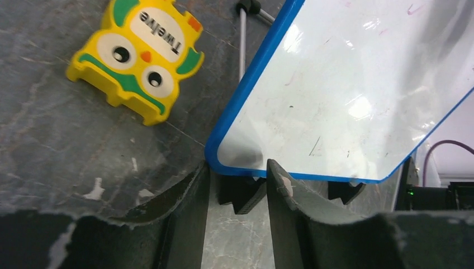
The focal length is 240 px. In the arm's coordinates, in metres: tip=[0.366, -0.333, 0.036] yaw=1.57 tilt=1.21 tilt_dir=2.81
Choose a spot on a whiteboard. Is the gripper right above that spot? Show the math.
Whiteboard: pixel (358, 78)
Where the gripper would land: (237, 165)
Offset right in the picture ~ 0.055 m
Offset up in the picture ~ 0.054 m
Picture right, in the arm's axes = (cos(yaw), sin(yaw)) = (cos(1.57), sin(1.57)) = (0.001, 1.000)
Picture up, in the arm's axes = (-sin(yaw), cos(yaw)) = (-1.000, 0.001)
Move = offset right * picture right + offset up * picture up = 0.055 * (0.001, 1.000) + 0.054 * (-1.000, 0.001) = (-0.054, 0.055) m
Target = tip + move = (0.366, -0.333) + (-0.054, 0.055) = (0.312, -0.278) m
Distance to move = sqrt((-0.054)**2 + 0.055**2) = 0.077 m
Lined up (within 0.02 m)? 0.077 >= 0.02, so no
